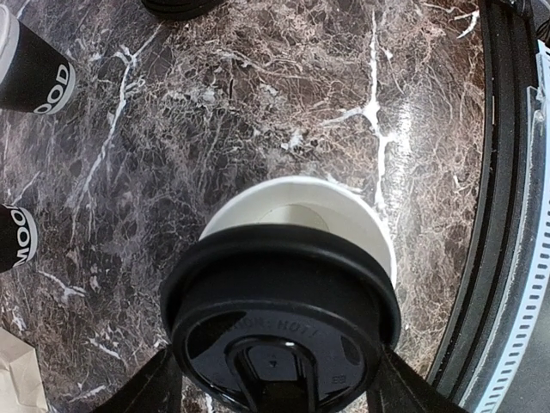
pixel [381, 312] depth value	3.4 inches.
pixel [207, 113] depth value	9.0 inches.
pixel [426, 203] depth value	8.6 inches.
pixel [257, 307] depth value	2.8 inches.
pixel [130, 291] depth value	9.4 inches.
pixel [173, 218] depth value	9.2 inches.
